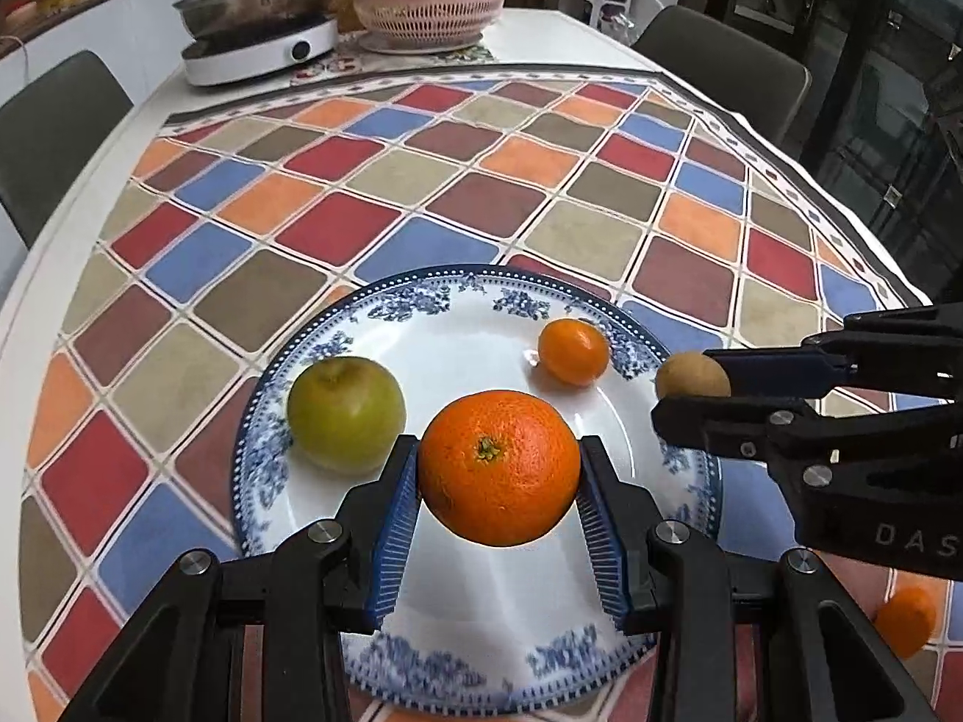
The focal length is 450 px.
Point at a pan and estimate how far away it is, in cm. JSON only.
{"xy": [245, 6], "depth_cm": 39.9}
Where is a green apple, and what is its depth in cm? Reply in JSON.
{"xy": [345, 412], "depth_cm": 16.0}
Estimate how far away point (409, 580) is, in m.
0.156
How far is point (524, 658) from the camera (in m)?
0.135
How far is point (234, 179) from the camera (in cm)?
32.8
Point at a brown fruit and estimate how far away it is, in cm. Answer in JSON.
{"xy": [691, 375], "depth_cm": 13.8}
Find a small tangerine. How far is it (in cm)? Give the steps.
Pixel: (573, 352)
Opposite edges: (542, 329), (602, 374)
Span in the image = sqrt((602 - 542)**2 + (374 - 329)**2) = 75 px
Actual span ~ 3.5 cm
Depth = focal length * actual span / span in the image = 450 * 3.5 / 75 = 21.0 cm
